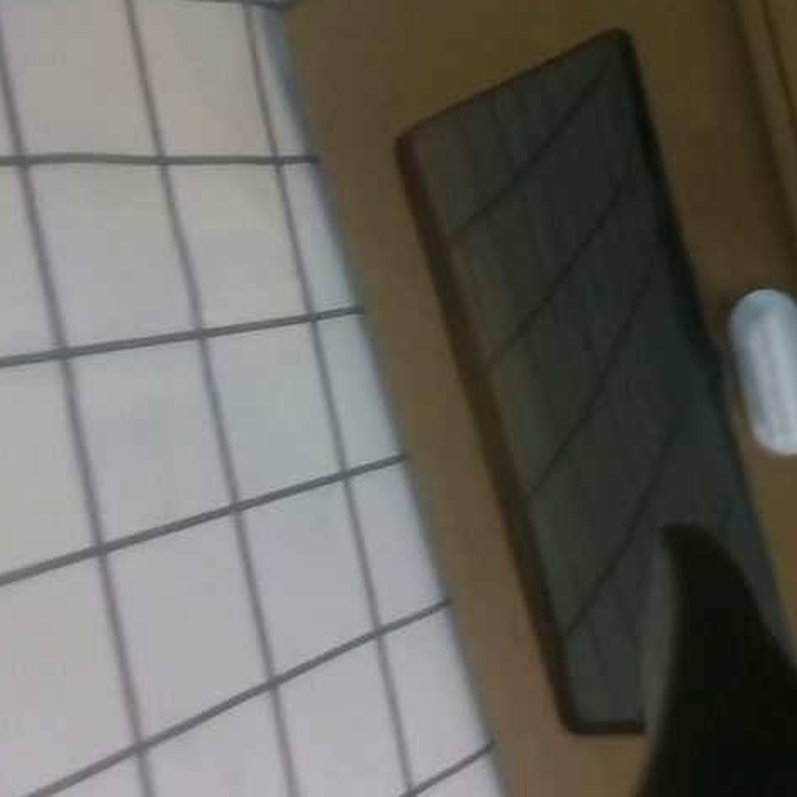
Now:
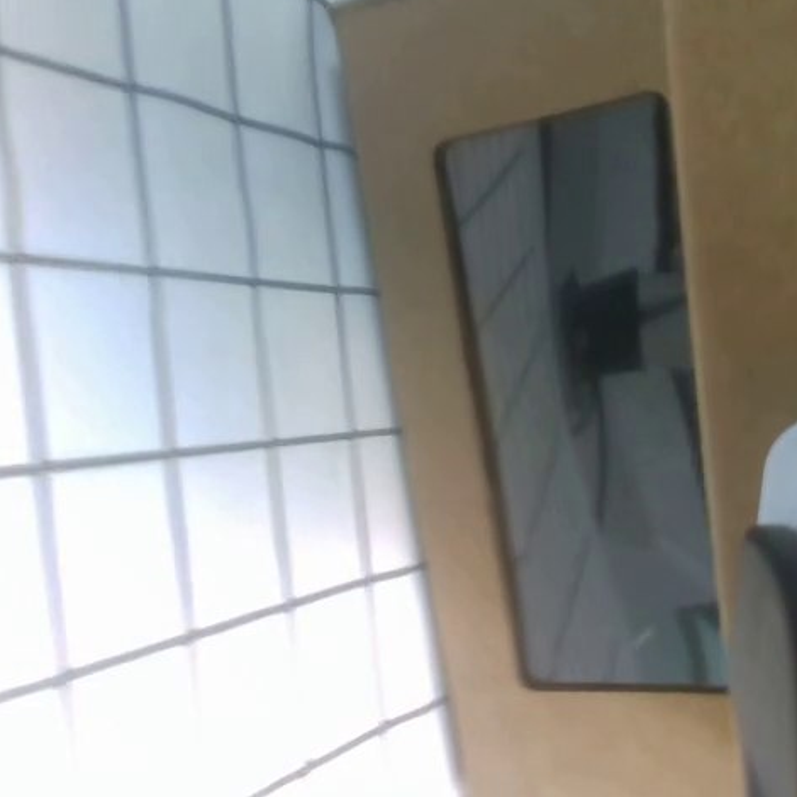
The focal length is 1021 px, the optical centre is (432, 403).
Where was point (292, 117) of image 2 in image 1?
[236, 141]
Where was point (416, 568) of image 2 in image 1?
[439, 607]
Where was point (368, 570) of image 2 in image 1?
[377, 622]
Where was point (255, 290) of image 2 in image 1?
[202, 342]
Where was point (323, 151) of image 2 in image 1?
[280, 168]
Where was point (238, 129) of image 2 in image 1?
[165, 171]
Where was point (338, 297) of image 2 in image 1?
[314, 325]
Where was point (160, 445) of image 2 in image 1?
[90, 539]
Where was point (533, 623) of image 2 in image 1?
[564, 667]
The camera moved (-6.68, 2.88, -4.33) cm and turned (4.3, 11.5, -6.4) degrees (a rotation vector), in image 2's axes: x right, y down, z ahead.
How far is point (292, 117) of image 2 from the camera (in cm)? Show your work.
In image 1: (236, 141)
Lens distortion: small
Without the rotation = (236, 141) rotated by (-4.3, -11.5, 6.4) degrees = (46, 176)
Disparity in x = 46 - 292 = -246 px
Pixels from centre = 46 - 432 = -386 px
Depth = (focal length × move right - pixels from centre × move ahead) / disparity = (1021 × (-6.68) - (-386) × (-4.33)) / (-246) = (-6820.28 - 1671.38) / (-246) = -8491.66 / (-246) = 34.5 cm
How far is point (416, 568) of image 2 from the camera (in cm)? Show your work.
In image 1: (439, 607)
Lens distortion: small
Without the rotation = (439, 607) rotated by (-4.3, -11.5, 6.4) degrees = (202, 681)
Disparity in x = 202 - 416 = -214 px
Pixels from centre = 202 - 432 = -230 px
Depth = (focal length × move right - pixels from centre × move ahead) / disparity = (1021 × (-6.68) - (-230) × (-4.33)) / (-214) = (-6820.28 - 995.9) / (-214) = -7816.18 / (-214) = 36.5 cm
